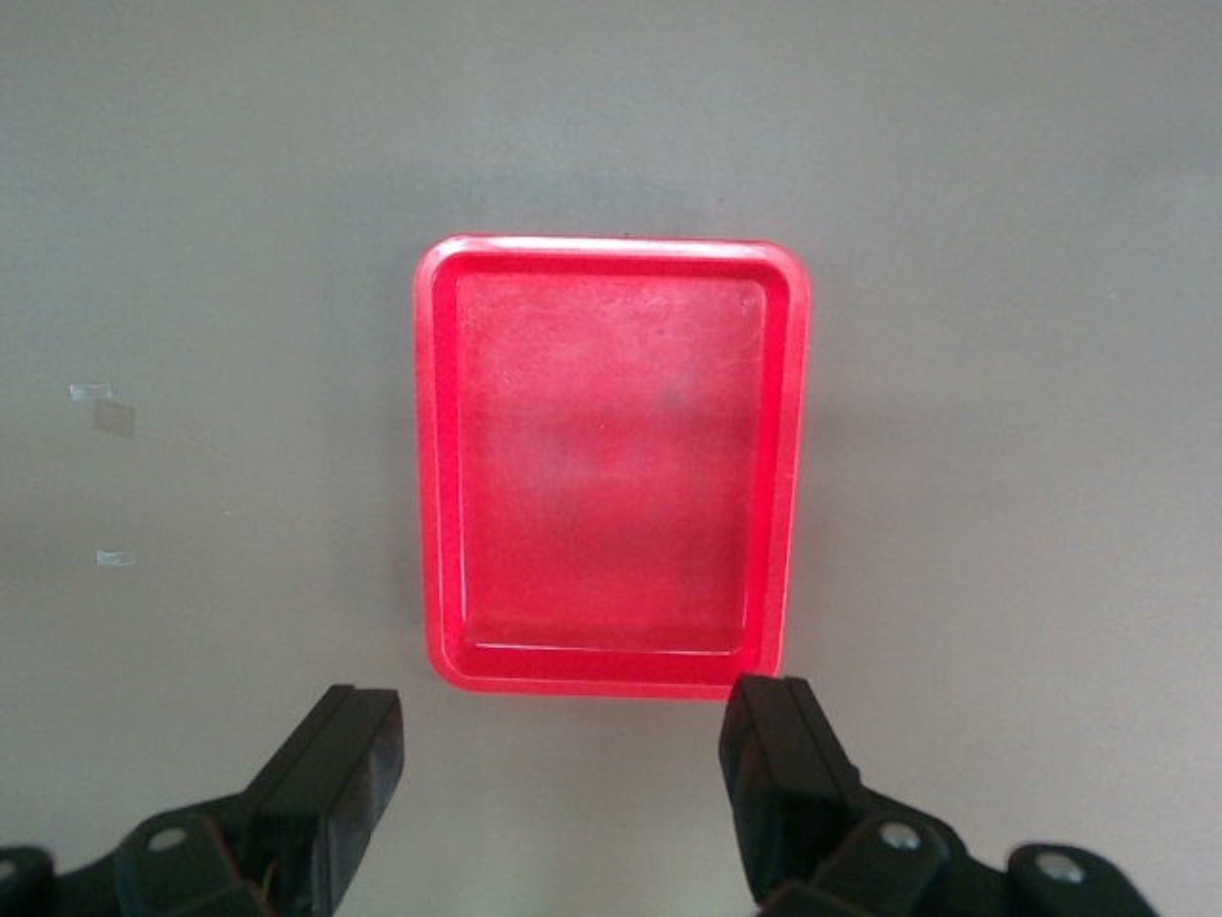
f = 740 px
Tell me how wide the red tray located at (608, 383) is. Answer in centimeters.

around 26.2 cm

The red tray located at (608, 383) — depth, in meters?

around 0.531 m

